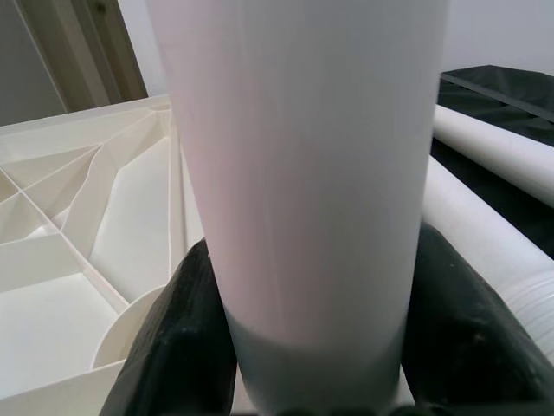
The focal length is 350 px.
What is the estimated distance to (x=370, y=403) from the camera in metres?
0.066

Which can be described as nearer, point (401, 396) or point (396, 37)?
point (396, 37)

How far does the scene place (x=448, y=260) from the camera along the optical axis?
0.063 meters

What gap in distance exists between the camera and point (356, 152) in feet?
0.167

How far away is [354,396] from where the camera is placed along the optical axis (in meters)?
0.064

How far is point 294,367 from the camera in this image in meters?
0.060

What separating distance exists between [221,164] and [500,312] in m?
0.052

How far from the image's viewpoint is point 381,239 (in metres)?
0.053

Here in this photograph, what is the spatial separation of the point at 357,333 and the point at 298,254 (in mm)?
18

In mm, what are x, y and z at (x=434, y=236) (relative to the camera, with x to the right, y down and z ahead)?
(32, 7, 71)

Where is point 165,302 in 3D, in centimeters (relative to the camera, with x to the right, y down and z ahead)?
(-2.0, 1.8, 6.3)

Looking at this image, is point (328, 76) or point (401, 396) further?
point (401, 396)

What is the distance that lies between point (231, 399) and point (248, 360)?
11 millimetres

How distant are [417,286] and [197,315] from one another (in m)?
0.039

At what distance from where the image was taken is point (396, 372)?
0.068 meters

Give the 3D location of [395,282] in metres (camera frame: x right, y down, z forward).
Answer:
(0.019, 0.013, 0.056)

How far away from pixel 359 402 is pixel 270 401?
0.057ft

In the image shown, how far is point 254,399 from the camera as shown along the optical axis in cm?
7.2

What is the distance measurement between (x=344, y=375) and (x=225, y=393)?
2.3 centimetres

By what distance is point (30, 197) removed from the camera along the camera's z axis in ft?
0.790
